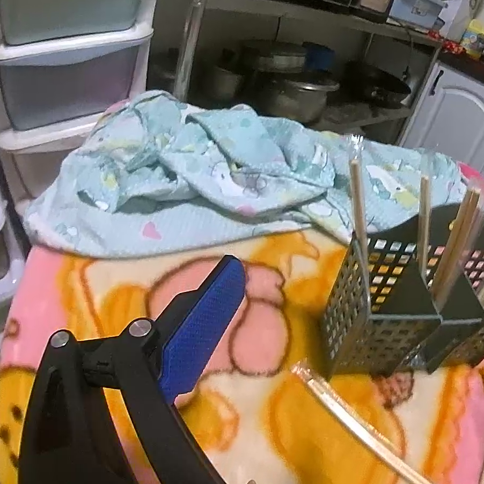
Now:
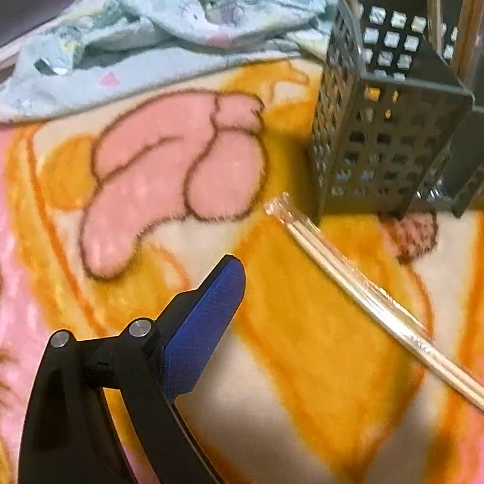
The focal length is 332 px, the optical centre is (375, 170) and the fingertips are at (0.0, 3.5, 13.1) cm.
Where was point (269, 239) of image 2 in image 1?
[294, 390]
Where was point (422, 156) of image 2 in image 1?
[404, 347]
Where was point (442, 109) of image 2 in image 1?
[420, 326]
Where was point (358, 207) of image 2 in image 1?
[357, 370]
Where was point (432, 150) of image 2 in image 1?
[411, 344]
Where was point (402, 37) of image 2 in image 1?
[397, 256]
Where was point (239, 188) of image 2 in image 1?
[270, 351]
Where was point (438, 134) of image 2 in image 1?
[416, 337]
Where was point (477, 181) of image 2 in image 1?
[445, 353]
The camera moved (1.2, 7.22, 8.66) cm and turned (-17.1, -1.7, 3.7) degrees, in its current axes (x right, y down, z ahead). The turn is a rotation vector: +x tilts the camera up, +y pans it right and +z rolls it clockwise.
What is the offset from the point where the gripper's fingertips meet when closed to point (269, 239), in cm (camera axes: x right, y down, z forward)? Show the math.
Same point in image 1: (294, 390)
Lens distortion: too large to triangulate
Depth by eye ≈ 18.6 cm
Right of the camera ≈ -6.2 cm
Down from the camera ≈ 4.1 cm
From the fingertips = (right, down, depth) − fingertips = (-6.2, 4.1, 18.6) − (0.0, 3.5, 13.1) = (-6.2, 0.6, 5.5) cm
Between the fingers? no
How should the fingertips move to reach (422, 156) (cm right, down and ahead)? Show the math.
Same point in image 1: (404, 347)
Lens distortion: too large to triangulate
Depth by eye ≈ 18.7 cm
Right of the camera = (x − centre x) × depth ÷ focal length = (422 − 375) × 18.7 ÷ 332 = 2.6 cm
Down from the camera = (y − centre y) × depth ÷ focal length = (156 − 170) × 18.7 ÷ 332 = -0.8 cm
From the fingertips = (right, down, depth) − fingertips = (2.6, -0.8, 18.7) − (0.0, 3.5, 13.1) = (2.6, -4.3, 5.6) cm
Between the fingers? no
